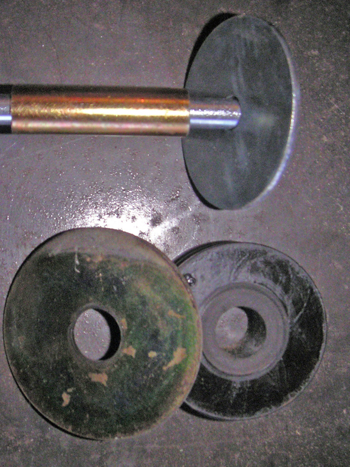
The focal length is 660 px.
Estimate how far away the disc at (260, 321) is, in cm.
28.4
